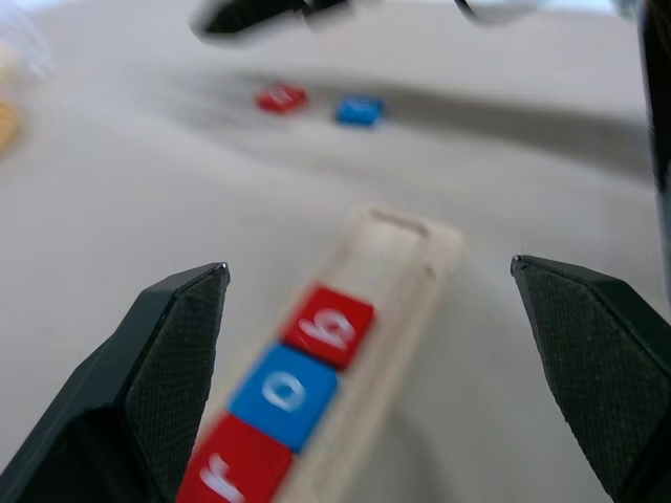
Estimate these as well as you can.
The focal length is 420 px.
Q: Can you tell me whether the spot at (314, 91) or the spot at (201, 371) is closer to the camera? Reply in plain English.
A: The spot at (201, 371) is nearer the lens.
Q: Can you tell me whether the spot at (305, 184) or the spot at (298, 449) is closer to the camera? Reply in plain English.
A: The spot at (298, 449) is nearer the lens.
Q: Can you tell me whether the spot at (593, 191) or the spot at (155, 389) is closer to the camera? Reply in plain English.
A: The spot at (155, 389) is nearer the lens.
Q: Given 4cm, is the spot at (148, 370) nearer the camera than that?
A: No
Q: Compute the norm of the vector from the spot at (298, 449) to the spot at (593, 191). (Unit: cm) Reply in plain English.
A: 21.9cm
